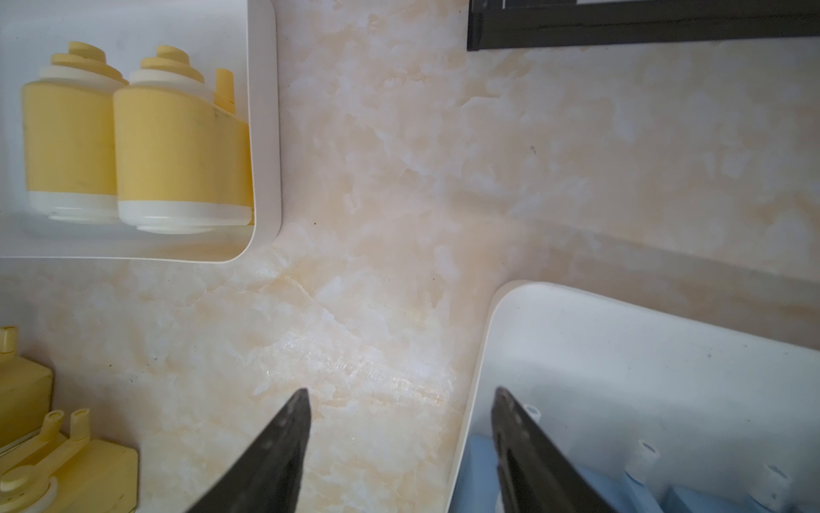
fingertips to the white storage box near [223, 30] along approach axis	19.4 cm
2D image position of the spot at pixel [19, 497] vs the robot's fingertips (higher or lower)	lower
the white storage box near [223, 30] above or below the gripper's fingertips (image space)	above
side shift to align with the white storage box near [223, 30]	left: 13.5 cm
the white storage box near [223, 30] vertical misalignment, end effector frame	up: 12.7 cm
